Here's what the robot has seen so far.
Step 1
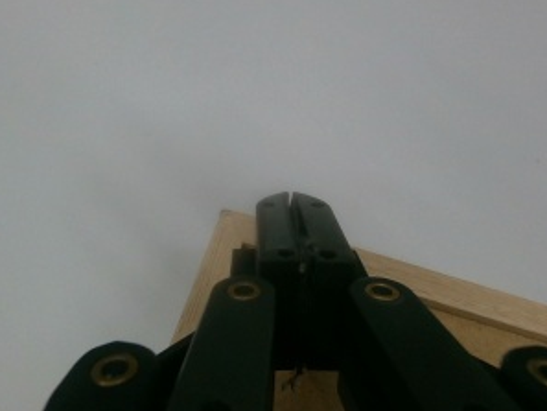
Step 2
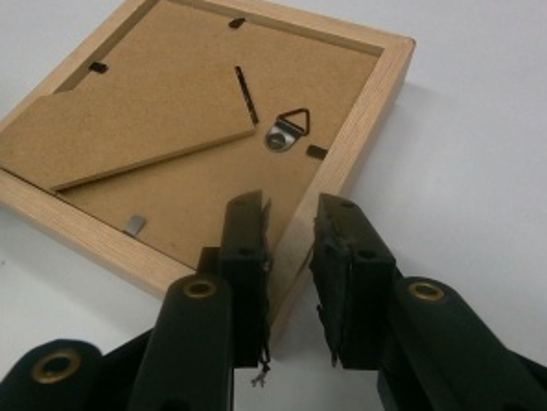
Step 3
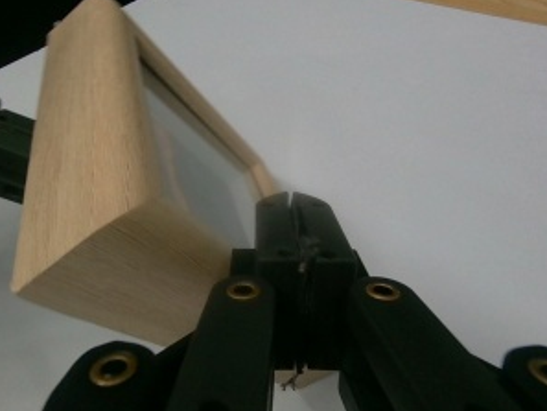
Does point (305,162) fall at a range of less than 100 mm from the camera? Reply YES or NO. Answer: NO.
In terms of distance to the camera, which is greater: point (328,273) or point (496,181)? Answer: point (496,181)
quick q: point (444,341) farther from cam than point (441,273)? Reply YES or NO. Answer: NO.
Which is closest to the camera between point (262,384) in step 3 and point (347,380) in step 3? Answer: point (262,384) in step 3
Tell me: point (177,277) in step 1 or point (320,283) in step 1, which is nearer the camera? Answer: point (320,283) in step 1
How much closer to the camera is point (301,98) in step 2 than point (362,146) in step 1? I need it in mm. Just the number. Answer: 40
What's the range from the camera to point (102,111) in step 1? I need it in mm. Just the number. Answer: 164
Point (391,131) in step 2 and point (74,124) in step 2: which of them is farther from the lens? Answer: point (391,131) in step 2
